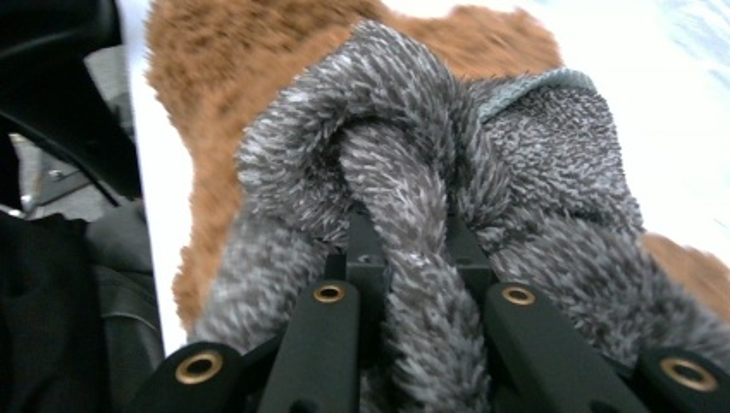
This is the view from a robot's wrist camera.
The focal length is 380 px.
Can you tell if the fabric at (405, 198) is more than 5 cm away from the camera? Yes
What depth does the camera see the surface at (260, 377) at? From the look of it, the surface at (260, 377) is 6.4 cm from the camera.
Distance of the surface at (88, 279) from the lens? From the look of it, the surface at (88, 279) is 29.0 cm from the camera.
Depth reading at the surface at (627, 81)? The estimated depth of the surface at (627, 81) from the camera is 22.6 cm.
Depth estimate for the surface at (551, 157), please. From the look of it, the surface at (551, 157) is 11.9 cm from the camera.
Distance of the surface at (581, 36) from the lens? The estimated depth of the surface at (581, 36) from the camera is 24.6 cm.
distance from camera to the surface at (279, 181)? Measured from the camera, the surface at (279, 181) is 9.1 cm away.
